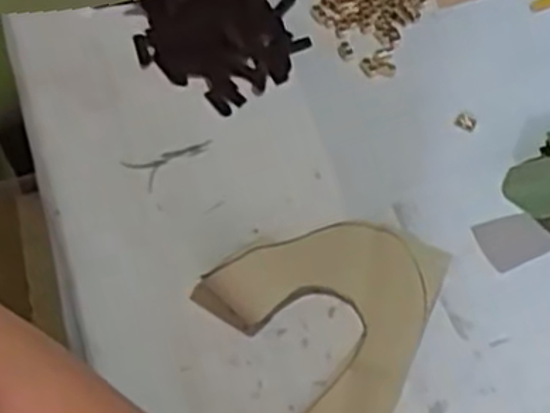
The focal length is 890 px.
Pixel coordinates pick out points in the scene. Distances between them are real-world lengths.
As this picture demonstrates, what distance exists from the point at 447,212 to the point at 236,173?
0.169 meters

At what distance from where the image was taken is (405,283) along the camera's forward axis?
0.667 m

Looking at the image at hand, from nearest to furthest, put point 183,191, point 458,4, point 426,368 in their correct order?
point 426,368
point 183,191
point 458,4

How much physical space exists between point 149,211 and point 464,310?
252 millimetres

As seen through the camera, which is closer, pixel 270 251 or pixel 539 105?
pixel 270 251

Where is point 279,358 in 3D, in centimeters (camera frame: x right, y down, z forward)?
(0.3, 11.1, 64.4)

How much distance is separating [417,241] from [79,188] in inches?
10.44

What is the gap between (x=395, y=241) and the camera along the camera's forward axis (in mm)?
685

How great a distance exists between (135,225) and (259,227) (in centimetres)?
9.6

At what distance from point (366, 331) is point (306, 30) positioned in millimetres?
280

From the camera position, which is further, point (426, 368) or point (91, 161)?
point (91, 161)

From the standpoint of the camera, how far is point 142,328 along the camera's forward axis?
65.3 centimetres

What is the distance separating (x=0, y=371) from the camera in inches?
16.20

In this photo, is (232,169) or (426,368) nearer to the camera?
(426,368)

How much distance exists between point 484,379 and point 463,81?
0.261m

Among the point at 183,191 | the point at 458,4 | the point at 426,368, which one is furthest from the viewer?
the point at 458,4

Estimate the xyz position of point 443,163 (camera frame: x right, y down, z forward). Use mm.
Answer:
(134, -34, 714)

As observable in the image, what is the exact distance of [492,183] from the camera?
2.318 ft

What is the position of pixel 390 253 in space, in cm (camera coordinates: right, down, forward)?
(8.9, 3.6, 68.0)

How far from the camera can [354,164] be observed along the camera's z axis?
0.715m

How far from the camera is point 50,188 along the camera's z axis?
70.5cm

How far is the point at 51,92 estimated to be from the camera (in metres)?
0.763

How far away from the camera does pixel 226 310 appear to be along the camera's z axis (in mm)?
655
